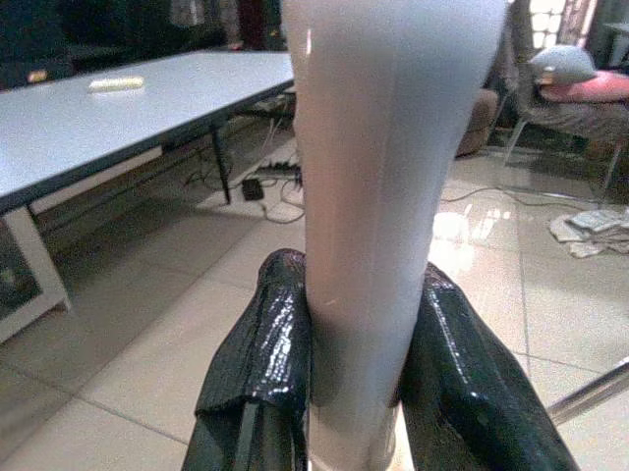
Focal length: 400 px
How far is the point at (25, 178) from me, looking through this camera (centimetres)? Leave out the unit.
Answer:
46.9
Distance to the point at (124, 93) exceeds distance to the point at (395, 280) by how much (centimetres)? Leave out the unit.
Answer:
82.6
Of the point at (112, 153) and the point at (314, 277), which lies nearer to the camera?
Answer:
point at (314, 277)
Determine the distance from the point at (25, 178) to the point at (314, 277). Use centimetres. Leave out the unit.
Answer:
53.7
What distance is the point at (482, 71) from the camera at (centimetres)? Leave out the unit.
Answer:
6.8
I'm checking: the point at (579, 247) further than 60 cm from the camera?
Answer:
Yes.
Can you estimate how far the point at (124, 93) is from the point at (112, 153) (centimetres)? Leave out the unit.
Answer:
42.5
